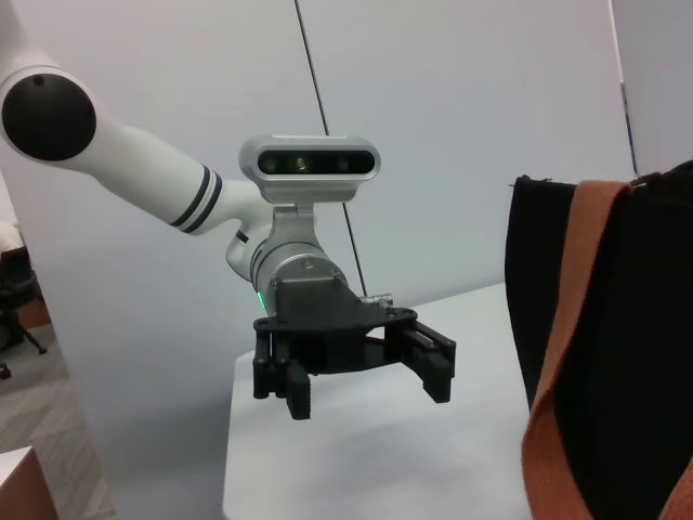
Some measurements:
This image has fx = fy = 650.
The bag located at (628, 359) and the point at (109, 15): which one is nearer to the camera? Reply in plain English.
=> Out of the bag located at (628, 359) and the point at (109, 15), closest to the camera is the bag located at (628, 359).
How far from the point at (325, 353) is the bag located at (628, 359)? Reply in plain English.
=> The 3D distance between the bag located at (628, 359) and the point at (325, 353) comes to 201 millimeters.
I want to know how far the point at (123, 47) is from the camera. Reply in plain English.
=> The point at (123, 47) is at a depth of 786 millimeters.
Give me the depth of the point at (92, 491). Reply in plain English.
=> Relative to the camera, the point at (92, 491) sits at a depth of 2346 millimeters.
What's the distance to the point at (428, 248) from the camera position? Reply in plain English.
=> From the viewpoint of this photo, the point at (428, 248) is 896 millimeters away.
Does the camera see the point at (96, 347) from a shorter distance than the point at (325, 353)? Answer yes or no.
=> No.
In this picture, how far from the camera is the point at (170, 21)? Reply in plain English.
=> Measured from the camera, the point at (170, 21) is 789 millimeters away.
